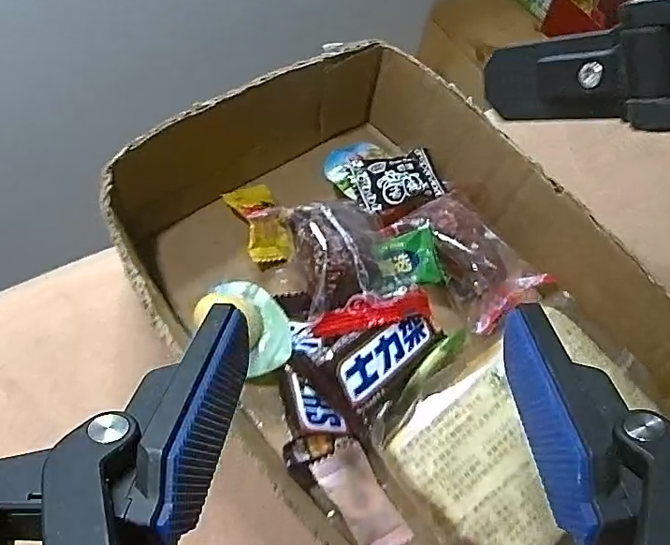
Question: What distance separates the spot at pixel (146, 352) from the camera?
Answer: approximately 257 mm

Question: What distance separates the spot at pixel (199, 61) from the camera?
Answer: approximately 687 mm

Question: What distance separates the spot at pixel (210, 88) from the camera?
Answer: approximately 737 mm

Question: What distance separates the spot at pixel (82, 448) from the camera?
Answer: approximately 79 mm

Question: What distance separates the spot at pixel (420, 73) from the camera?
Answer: approximately 274 mm

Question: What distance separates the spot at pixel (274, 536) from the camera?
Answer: approximately 225 mm

